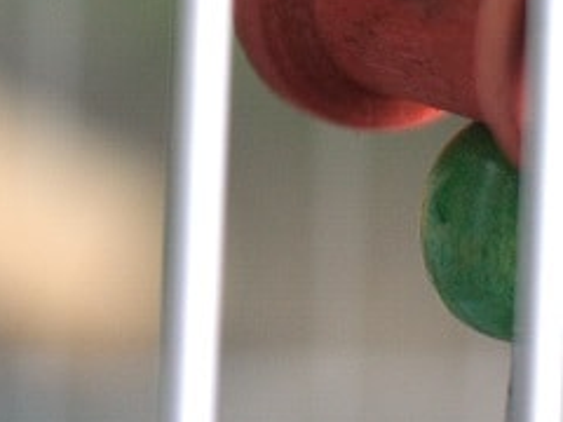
- What's the real length of the green bead @ (475, 230), longest dimension in cm?
- 1.2 cm
- Let me check the distance from the green bead @ (475, 230) to the red wooden bead @ (378, 1). Use cm.
- 1.4 cm
- What distance separates the green bead @ (475, 230) from the camera?
[1] 16.4 cm [2] 31.7 cm [3] 8.5 cm [4] 61.2 cm
- 1
